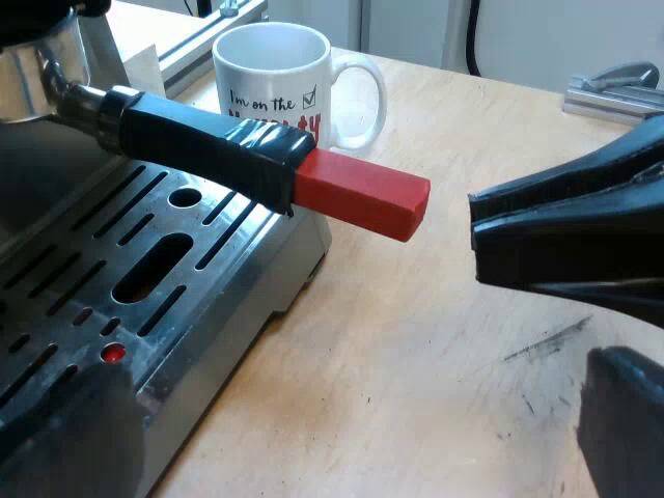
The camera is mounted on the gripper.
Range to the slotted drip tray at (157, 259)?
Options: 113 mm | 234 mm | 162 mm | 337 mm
337 mm
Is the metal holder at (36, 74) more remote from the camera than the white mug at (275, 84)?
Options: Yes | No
No
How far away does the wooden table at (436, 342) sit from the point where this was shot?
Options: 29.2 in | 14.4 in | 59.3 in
14.4 in
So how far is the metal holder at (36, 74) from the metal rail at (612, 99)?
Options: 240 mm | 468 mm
468 mm
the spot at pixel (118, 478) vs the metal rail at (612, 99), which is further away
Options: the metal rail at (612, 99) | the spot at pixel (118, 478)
the metal rail at (612, 99)
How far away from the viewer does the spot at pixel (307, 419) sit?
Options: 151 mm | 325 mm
325 mm
